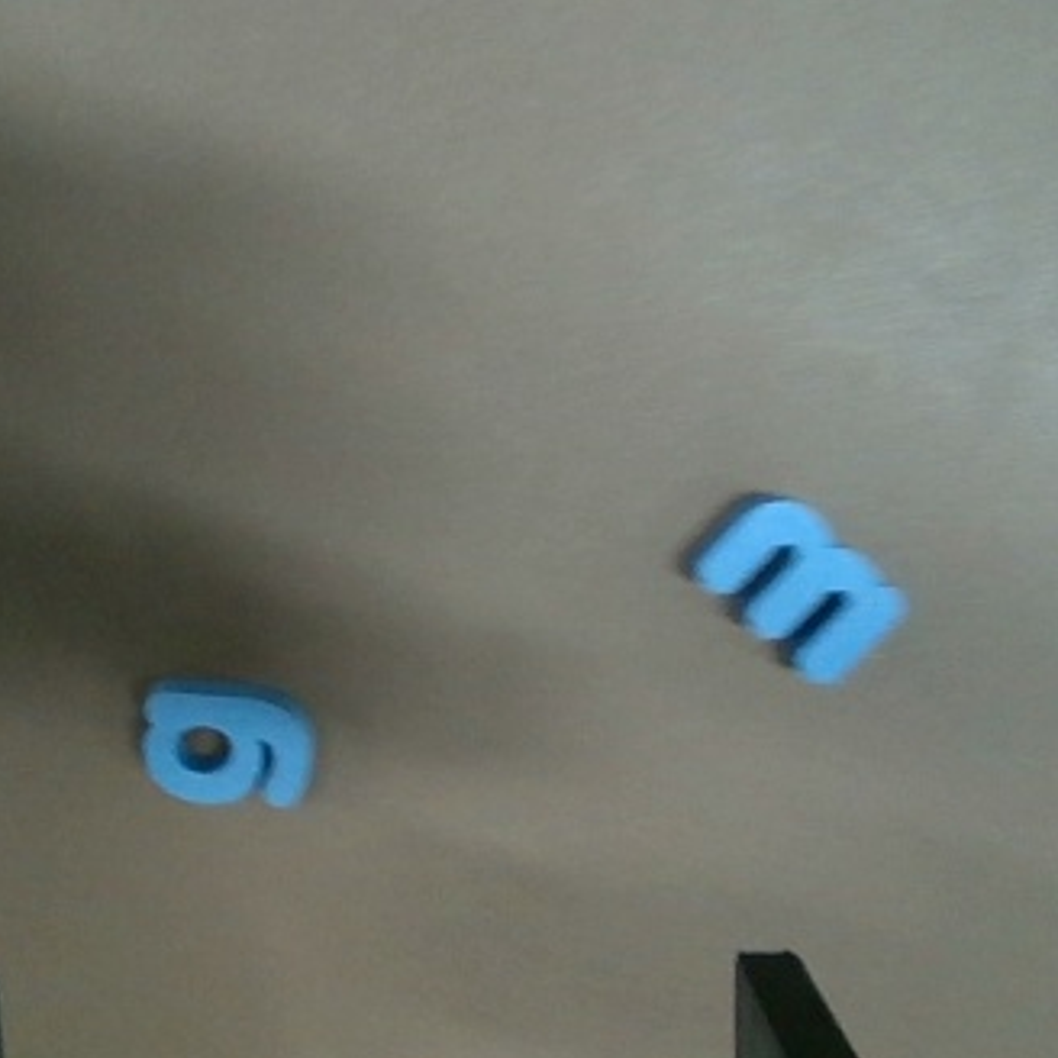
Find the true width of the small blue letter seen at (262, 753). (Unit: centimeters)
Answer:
3.4cm.
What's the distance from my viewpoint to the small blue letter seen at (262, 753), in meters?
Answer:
0.248m.
